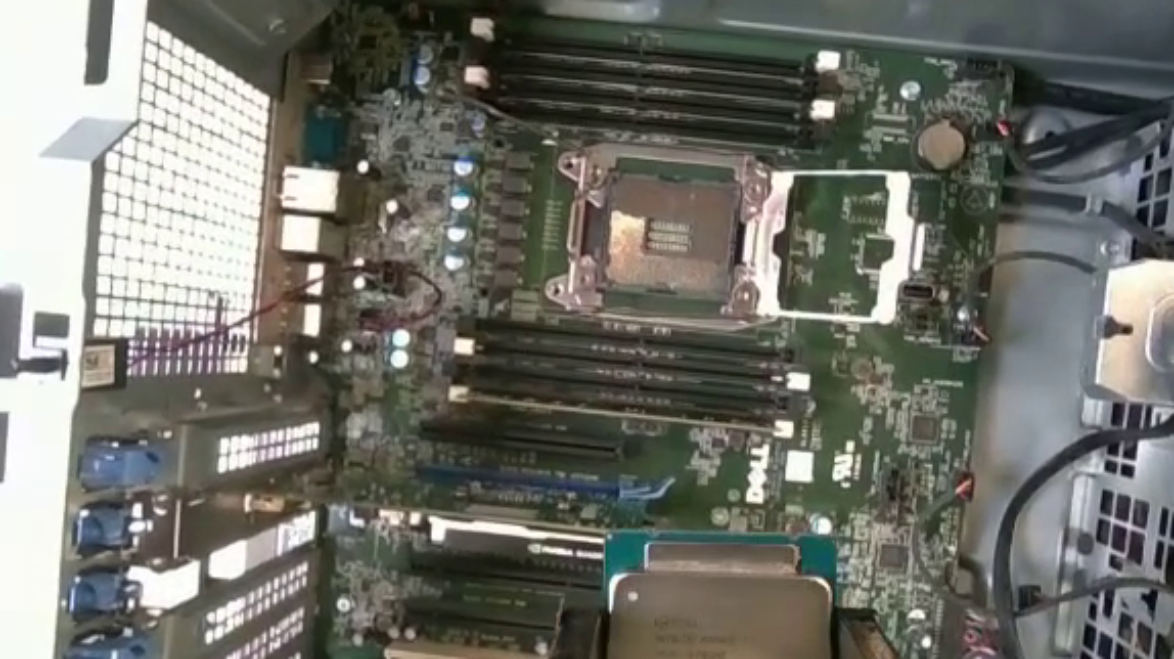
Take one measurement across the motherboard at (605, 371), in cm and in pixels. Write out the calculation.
True size ~ 28.9 cm
Edge pixels: (324, 348), (972, 401)
Size in the image = sqrt((972 - 324)**2 + (401 - 348)**2) = 650 px
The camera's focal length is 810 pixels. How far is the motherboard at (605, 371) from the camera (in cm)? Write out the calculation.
Depth = focal length * true size / size in the image = 810 * 28.9 / 650 = 36.0 cm
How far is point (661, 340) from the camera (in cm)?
35.4
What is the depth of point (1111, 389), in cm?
27.5
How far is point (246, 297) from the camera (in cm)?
31.8
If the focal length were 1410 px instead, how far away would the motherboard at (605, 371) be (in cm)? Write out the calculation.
Depth = focal length * true size / size in the image = 1410 * 28.9 / 650 = 62.7 cm
